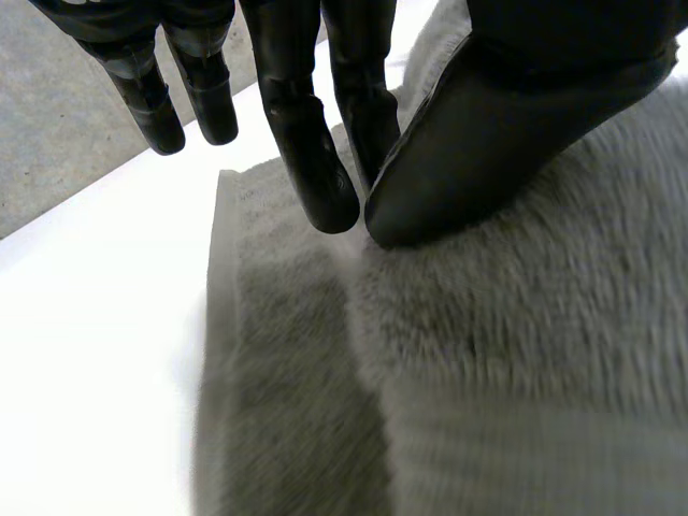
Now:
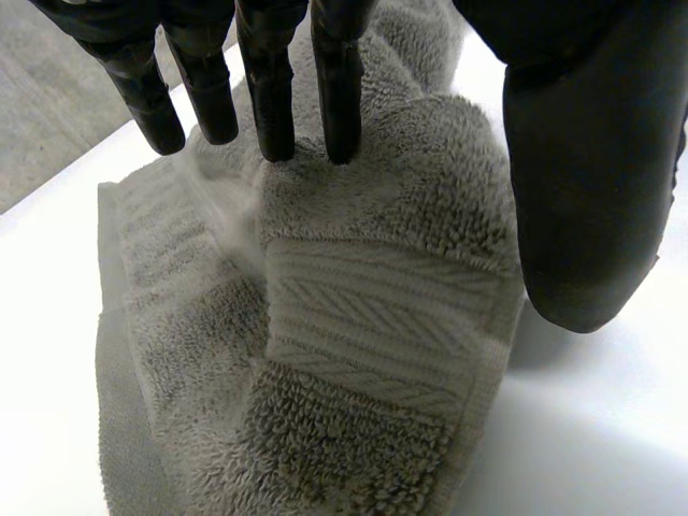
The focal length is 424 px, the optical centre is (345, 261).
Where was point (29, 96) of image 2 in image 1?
[105, 85]
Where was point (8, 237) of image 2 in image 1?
[76, 224]
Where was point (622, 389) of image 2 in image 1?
out of view
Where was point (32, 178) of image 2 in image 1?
[96, 168]
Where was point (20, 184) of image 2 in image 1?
[84, 172]
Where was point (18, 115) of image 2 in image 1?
[92, 103]
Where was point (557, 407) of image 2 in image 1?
out of view
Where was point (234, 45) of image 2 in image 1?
hidden
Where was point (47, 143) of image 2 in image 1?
[115, 134]
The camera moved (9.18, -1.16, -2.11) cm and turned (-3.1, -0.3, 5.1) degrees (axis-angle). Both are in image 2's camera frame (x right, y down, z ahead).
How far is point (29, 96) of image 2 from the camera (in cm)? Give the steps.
Match in image 1: (105, 85)
Lens distortion: small
Without the rotation = (105, 85) rotated by (3.1, 0.3, -5.1) degrees = (86, 81)
Disparity in x = 86 - 29 = 57 px
Pixels from centre = 86 - 345 = -259 px
Depth = (focal length * move right - pixels from centre * move ahead) / disparity = (424 * 9.18 - (-259) * (-2.11)) / 57 = (3892.32 - 546.49) / 57 = 3345.83 / 57 = 58.7 cm
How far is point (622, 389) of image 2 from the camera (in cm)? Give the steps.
Match in image 1: out of view, so can't triangulate
Depth by eye: about 16.7 cm
